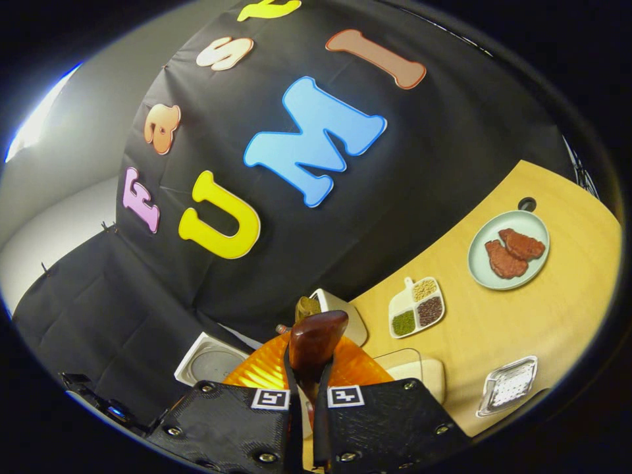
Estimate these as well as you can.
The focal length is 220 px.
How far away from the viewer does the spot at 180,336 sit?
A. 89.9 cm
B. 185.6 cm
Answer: A
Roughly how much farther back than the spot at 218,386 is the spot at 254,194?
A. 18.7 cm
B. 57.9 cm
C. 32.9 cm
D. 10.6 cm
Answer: B
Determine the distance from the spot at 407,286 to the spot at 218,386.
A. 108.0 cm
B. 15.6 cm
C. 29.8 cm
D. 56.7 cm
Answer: D
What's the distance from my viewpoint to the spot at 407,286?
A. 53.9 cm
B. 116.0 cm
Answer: A
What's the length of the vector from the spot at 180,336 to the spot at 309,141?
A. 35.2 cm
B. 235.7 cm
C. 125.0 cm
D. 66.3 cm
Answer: C
